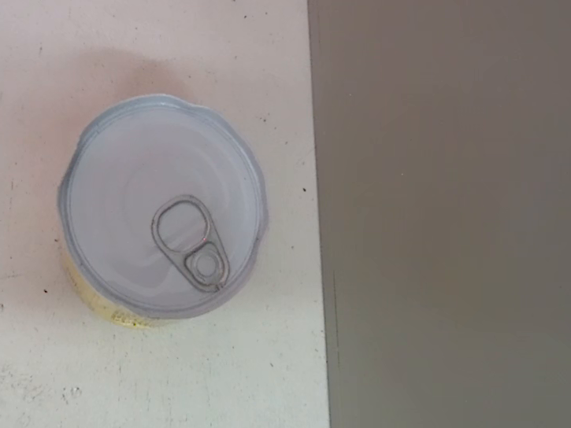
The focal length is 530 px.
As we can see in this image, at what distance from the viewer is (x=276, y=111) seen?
0.28m

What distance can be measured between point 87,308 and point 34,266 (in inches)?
1.13

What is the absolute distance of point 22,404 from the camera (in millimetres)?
197

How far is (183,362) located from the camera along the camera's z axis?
8.96 inches

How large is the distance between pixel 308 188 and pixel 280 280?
0.05 m

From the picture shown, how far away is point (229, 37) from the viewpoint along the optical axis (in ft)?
0.90

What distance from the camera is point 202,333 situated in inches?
9.21

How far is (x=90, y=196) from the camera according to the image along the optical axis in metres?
0.17

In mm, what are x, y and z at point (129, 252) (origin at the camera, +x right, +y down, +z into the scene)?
(-53, 12, 170)

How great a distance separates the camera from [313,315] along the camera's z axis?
0.26m

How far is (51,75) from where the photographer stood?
23.2 centimetres

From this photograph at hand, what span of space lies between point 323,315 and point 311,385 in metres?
0.03

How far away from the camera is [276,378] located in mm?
243

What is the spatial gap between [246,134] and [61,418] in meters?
0.15

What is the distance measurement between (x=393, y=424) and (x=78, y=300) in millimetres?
133

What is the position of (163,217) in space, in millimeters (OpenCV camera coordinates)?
(-43, 1, 178)

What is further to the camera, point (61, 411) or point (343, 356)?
point (343, 356)

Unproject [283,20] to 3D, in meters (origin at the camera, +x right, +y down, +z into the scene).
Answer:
(-0.004, -0.097, 0.290)

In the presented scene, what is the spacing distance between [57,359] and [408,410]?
13.7 centimetres
